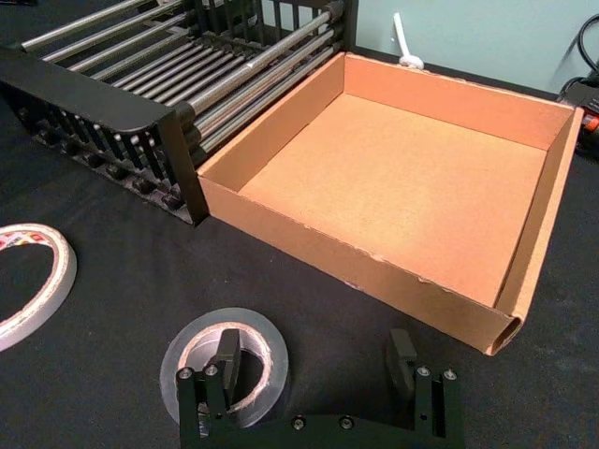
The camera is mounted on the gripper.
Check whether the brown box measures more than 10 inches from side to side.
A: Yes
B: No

B

